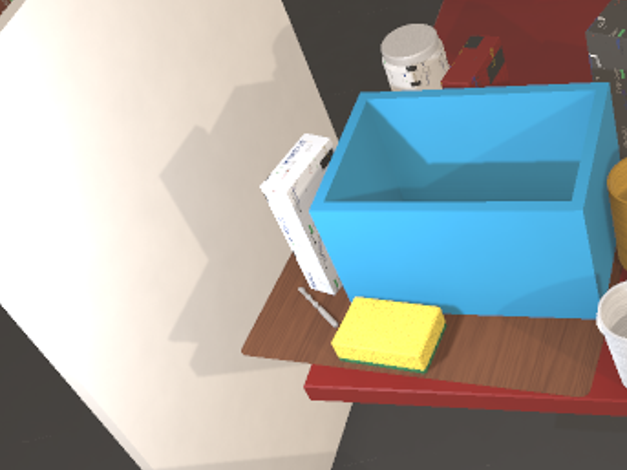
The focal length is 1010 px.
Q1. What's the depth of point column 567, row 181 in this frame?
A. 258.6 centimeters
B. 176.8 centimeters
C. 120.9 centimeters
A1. C

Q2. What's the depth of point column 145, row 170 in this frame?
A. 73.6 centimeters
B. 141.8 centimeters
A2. B

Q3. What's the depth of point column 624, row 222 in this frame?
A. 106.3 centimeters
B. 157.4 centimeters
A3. A

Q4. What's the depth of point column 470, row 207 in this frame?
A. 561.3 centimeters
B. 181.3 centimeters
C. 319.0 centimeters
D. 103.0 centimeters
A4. D

